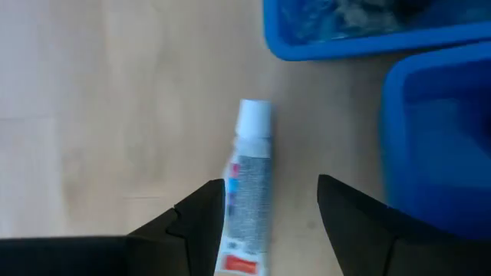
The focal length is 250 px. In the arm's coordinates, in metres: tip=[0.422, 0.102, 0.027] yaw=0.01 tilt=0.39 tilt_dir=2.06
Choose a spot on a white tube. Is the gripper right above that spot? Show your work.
White tube: pixel (247, 184)
Spot straight below the gripper: (275, 174)
Gap right in the image ≈ -0.014 m
Gap up in the image ≈ -0.004 m
Image right, in the arm's axes = (cos(yaw), sin(yaw)) = (cos(0.01), sin(0.01)) = (1.000, 0.010)
Image up, in the arm's axes = (-sin(yaw), cos(yaw)) = (-0.010, 1.000)
Move = gap right * image right + gap up * image up = -0.014 * (1.000, 0.010) + (-0.004) * (-0.010, 1.000) = (-0.014, -0.004) m
Target = tip + move = (0.422, 0.102) + (-0.014, -0.004) = (0.408, 0.098) m
Length of the move = sqrt((-0.014)^2 + (-0.004)^2) = 0.015 m
Lined up (within 0.02 m)? 0.015 < 0.02, so yes
